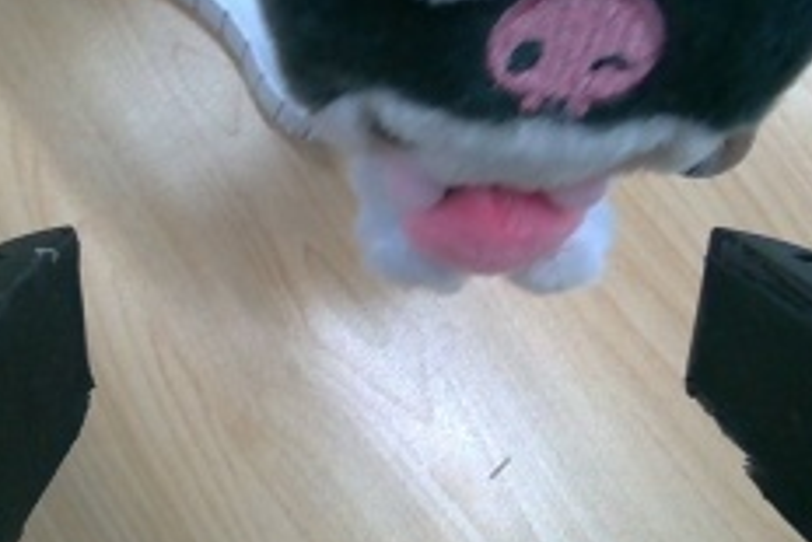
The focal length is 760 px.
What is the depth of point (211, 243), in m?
0.214
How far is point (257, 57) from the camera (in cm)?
21.2
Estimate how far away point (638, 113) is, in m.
0.093
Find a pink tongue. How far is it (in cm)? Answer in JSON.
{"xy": [491, 229], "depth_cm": 12.7}
